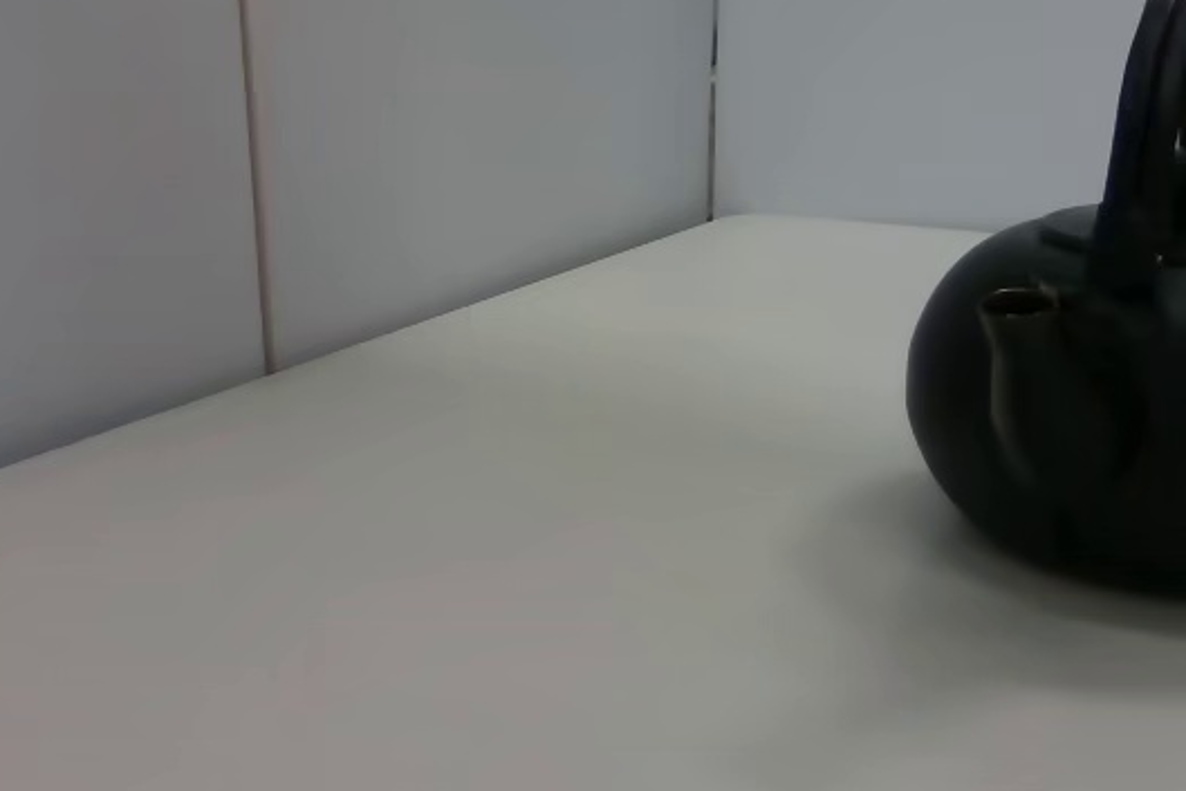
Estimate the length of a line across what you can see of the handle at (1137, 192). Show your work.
True size ~ 6.3 cm
Edge pixels: (1137, 30), (1137, 292)
Size in the image = 292 - 30 = 262 px
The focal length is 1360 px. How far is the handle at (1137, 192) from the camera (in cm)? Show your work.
Distance = focal length * true size / size in the image = 1360 * 6.3 / 262 = 32.7 cm
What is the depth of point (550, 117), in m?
0.719
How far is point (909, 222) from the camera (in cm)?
82.3
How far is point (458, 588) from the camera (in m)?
0.371
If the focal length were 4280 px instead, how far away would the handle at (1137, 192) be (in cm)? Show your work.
Distance = focal length * true size / size in the image = 4280 * 6.3 / 262 = 102.9 cm
